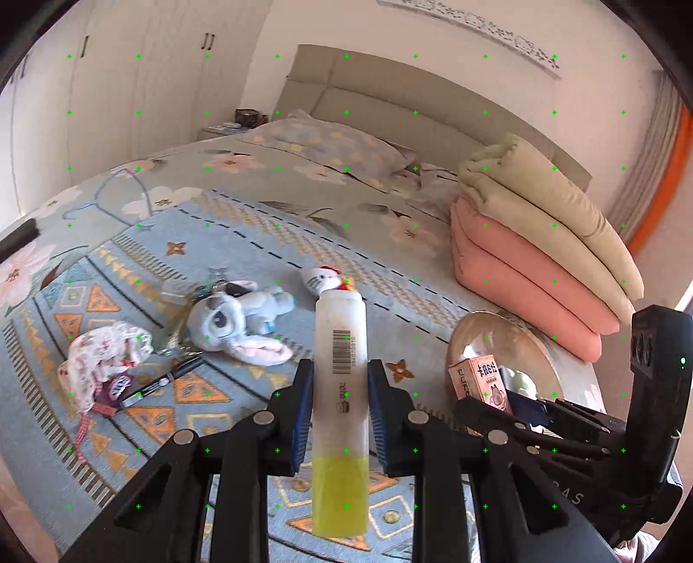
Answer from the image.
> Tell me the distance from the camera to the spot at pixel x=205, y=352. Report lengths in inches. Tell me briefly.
It's roughly 11.0 inches from the lens.
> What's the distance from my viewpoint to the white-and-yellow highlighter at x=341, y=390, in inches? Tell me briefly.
Estimated at 4.4 inches.
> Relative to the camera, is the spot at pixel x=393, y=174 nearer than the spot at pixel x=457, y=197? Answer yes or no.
no
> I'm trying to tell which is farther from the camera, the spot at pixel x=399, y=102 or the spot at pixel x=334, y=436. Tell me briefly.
I'd go with the spot at pixel x=399, y=102.
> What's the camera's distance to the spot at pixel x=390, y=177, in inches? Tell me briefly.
Estimated at 40.8 inches.
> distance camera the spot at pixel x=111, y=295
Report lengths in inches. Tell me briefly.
I'd estimate 10.7 inches.
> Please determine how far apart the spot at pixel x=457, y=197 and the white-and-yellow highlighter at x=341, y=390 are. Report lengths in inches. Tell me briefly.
I'd say 40.4 inches.
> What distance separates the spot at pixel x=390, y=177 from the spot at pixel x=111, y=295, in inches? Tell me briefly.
About 41.8 inches.
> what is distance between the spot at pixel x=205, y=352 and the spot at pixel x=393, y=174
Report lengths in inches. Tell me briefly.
It comes to 44.1 inches.
